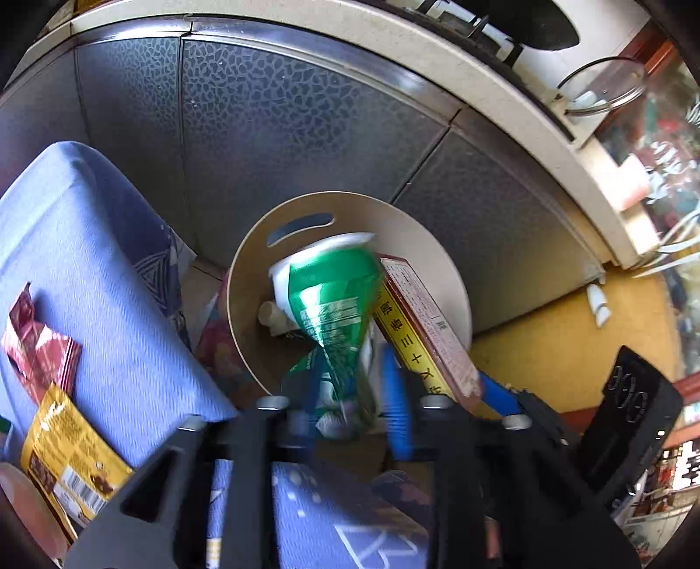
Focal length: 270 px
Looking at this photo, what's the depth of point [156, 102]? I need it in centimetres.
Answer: 27.1 cm
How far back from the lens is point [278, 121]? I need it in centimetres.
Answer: 29.3 cm
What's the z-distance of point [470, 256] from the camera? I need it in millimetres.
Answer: 405 mm
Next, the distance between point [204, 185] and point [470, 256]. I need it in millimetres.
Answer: 491 mm
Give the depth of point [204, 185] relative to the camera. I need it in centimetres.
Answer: 42.6 cm
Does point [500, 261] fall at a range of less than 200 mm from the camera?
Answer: no
